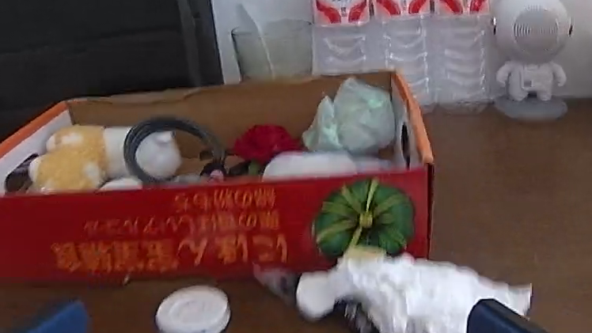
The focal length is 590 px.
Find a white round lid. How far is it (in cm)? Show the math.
Pixel: (191, 314)
Opposite edges: (155, 325), (229, 307)
Apparent span = sqrt((229 - 155)**2 + (325 - 307)**2) = 76 px
True span ~ 4.3 cm
Distance = focal length * true span / apparent span = 590 * 4.3 / 76 = 33.4 cm
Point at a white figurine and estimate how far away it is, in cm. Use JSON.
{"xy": [529, 61], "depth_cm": 56.8}
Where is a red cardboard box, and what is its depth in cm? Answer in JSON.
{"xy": [189, 226], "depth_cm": 34.3}
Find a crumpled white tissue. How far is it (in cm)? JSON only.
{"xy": [404, 293], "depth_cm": 27.5}
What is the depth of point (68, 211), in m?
0.346
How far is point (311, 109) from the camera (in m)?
0.535
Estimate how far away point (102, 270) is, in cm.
36.5
